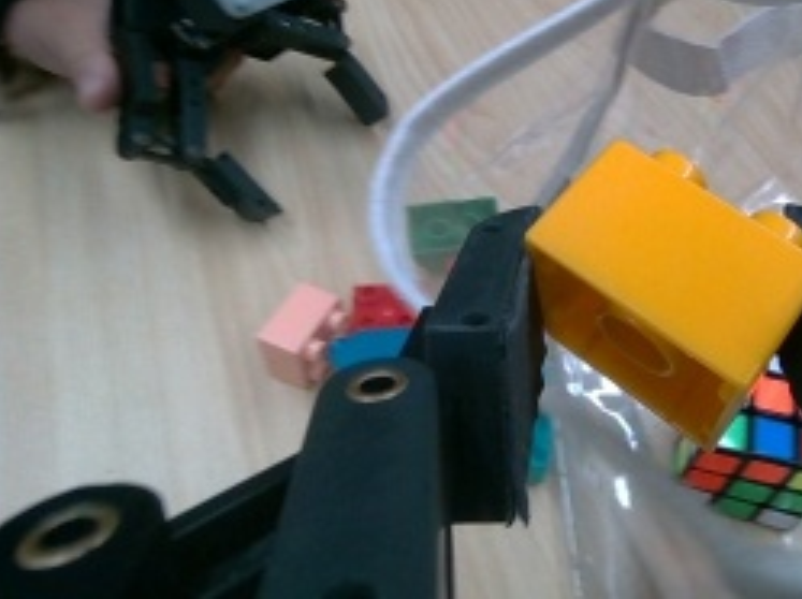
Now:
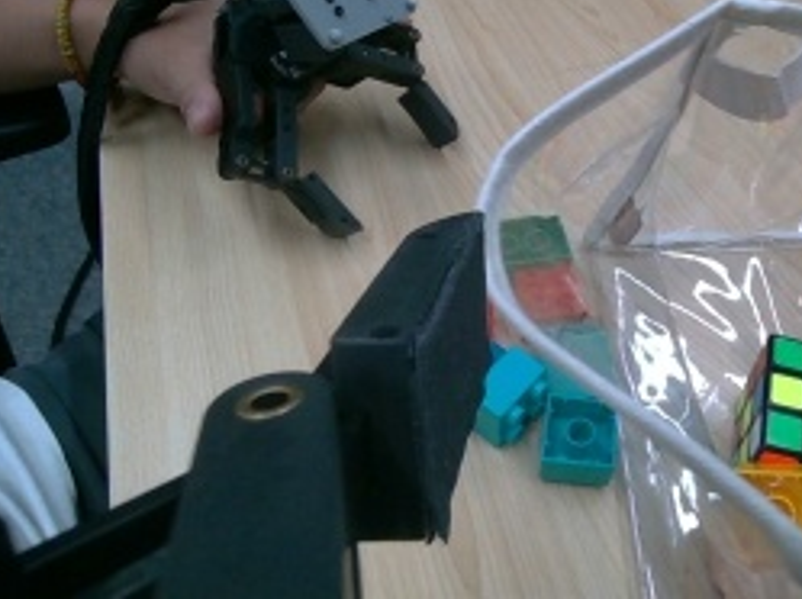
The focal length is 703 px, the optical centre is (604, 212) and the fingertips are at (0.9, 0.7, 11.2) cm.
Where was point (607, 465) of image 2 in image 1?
[542, 463]
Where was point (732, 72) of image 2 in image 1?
[669, 42]
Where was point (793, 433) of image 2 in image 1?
[736, 431]
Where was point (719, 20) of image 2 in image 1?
out of view
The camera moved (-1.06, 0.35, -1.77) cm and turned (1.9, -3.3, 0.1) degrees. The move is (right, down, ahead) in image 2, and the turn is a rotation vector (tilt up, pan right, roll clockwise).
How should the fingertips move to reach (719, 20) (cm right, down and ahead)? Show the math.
Match in image 1: out of view, so can't triangulate
Depth ~ 22.2 cm
Right of the camera = (x - centre x) * depth / focal length = (719 - 604) * 22.2 / 703 = 3.6 cm
Down from the camera = (y - centre y) * depth / focal length = (20 - 212) * 22.2 / 703 = -6.1 cm
From the fingertips = (right, down, depth) - fingertips = (3.6, -6.1, 22.2) - (0.9, 0.7, 11.2) = (2.7, -6.8, 11.0) cm
Between the fingers? no
